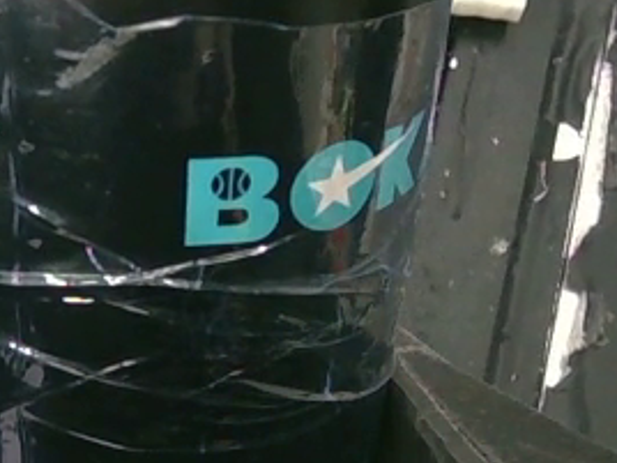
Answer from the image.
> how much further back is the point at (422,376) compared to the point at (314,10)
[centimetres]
The point at (422,376) is farther by 4.0 centimetres.
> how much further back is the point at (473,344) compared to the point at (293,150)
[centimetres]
The point at (473,344) is farther by 28.1 centimetres.
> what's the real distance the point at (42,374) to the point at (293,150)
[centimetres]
~2.9 centimetres
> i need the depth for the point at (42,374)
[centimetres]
Roughly 7.8 centimetres.
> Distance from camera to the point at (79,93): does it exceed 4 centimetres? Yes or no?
Yes.
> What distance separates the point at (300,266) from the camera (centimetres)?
The camera is 8.0 centimetres from the point at (300,266).
